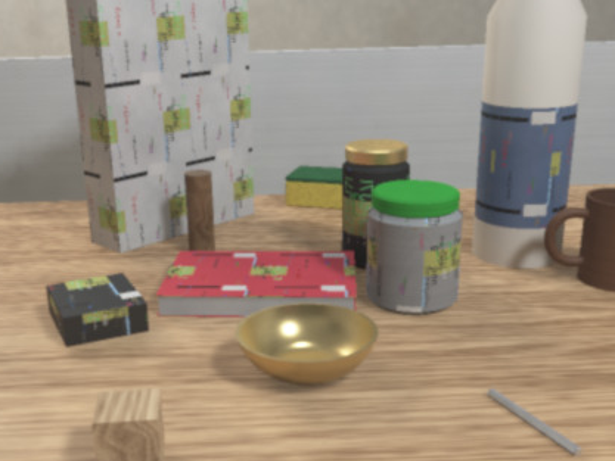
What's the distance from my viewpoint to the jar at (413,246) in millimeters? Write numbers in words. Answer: six hundred sixty-seven millimetres
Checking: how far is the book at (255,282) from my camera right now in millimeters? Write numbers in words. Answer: seven hundred sixteen millimetres
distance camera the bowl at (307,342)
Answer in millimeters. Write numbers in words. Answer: six hundred twenty-six millimetres
